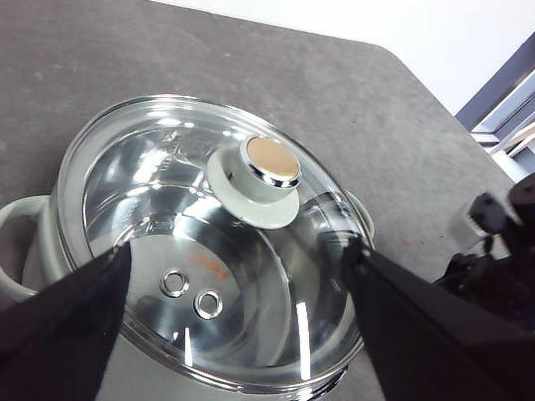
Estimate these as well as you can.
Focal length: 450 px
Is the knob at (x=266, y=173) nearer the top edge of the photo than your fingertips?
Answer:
Yes.
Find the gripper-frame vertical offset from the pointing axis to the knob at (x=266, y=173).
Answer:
Go 3.2cm down.
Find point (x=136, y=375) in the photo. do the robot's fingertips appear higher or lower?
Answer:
In the photo, the robot's fingertips appear higher than point (x=136, y=375).
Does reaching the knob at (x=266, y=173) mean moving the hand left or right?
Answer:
Pretty sure it's right.
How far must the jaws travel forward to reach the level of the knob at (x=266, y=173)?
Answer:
About 14.4cm.
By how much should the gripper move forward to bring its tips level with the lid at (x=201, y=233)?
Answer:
About 24.8cm, forward only.
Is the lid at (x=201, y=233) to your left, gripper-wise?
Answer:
Yes.
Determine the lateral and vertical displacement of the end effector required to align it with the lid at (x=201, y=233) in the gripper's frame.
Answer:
The gripper should go 3.4cm left and 13.1cm down.
